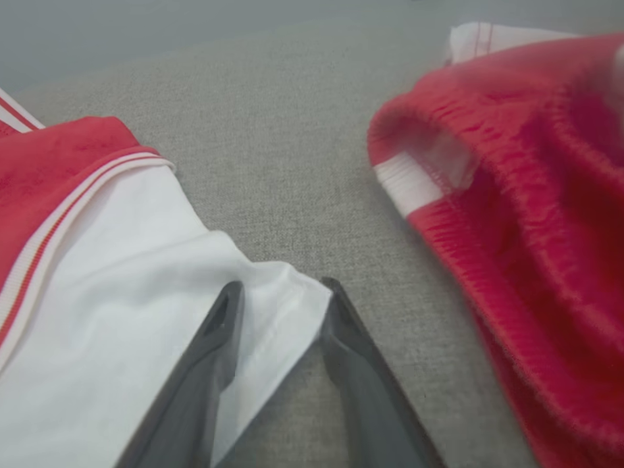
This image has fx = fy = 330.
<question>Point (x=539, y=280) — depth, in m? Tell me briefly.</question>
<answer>The distance between the lens and point (x=539, y=280) is 0.078 m.</answer>
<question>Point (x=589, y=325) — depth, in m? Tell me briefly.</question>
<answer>The distance between the lens and point (x=589, y=325) is 0.068 m.</answer>
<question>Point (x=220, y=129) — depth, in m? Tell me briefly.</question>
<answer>The distance between the lens and point (x=220, y=129) is 0.151 m.</answer>
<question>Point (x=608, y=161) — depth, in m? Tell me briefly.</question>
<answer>The distance between the lens and point (x=608, y=161) is 0.077 m.</answer>
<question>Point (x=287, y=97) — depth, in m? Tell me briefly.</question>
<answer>The distance between the lens and point (x=287, y=97) is 0.162 m.</answer>
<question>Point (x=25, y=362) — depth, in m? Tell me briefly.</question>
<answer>The distance between the lens and point (x=25, y=362) is 0.078 m.</answer>
